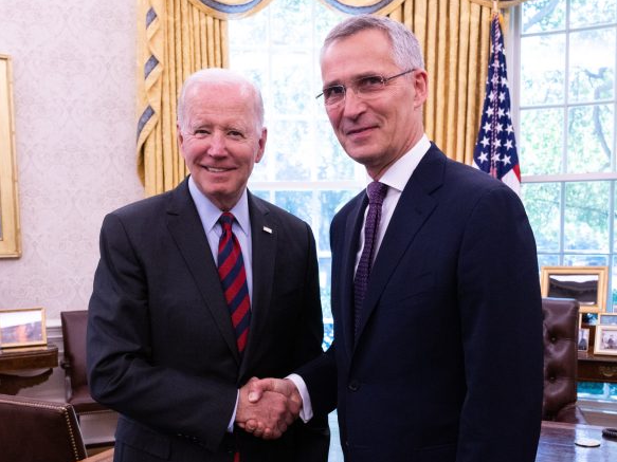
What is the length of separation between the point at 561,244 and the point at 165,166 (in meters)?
3.39

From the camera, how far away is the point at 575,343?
3317mm

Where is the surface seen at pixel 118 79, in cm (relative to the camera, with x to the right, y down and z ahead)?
(-159, -126, 485)

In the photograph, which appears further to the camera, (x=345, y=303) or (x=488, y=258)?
(x=345, y=303)

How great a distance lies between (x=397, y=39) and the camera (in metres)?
1.40

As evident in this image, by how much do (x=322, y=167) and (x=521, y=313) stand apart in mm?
4164

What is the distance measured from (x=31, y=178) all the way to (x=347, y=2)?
9.61ft

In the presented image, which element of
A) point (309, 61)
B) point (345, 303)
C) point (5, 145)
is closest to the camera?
point (345, 303)

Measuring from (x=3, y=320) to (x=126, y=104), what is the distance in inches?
78.1

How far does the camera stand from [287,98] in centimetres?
528

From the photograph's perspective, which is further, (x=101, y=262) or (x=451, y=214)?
(x=101, y=262)

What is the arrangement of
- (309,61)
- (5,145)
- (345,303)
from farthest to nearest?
(309,61)
(5,145)
(345,303)

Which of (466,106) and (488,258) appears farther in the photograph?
(466,106)

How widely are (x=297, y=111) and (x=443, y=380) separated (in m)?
4.25

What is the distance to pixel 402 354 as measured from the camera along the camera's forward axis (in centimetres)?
130

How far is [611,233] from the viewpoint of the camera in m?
4.91

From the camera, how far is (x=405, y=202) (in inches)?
54.0

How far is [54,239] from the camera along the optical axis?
4654 millimetres

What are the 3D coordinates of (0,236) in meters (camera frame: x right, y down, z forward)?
(-2.36, 0.04, 4.42)

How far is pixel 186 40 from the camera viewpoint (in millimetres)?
4752

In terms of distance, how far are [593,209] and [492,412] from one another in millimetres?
4286

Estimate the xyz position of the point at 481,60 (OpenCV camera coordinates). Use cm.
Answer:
(140, -138, 482)

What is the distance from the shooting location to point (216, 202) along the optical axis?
5.32 ft
